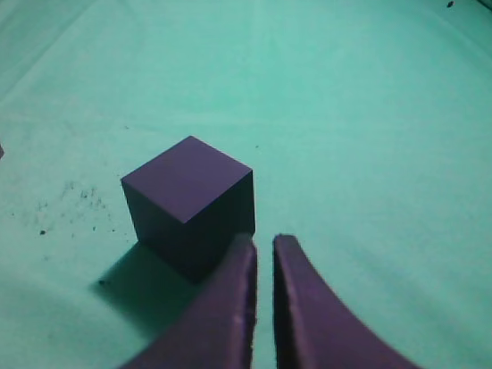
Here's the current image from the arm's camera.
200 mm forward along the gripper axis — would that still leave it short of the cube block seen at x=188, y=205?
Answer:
no
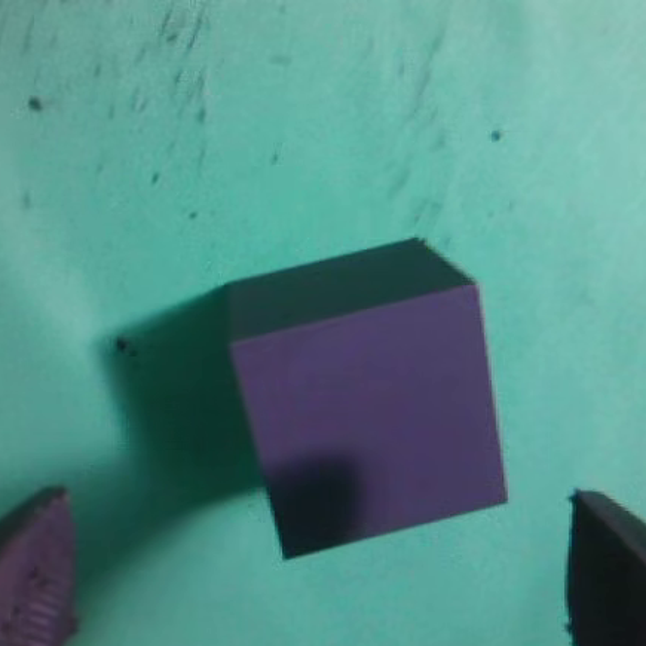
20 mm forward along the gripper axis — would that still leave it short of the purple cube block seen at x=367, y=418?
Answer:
yes
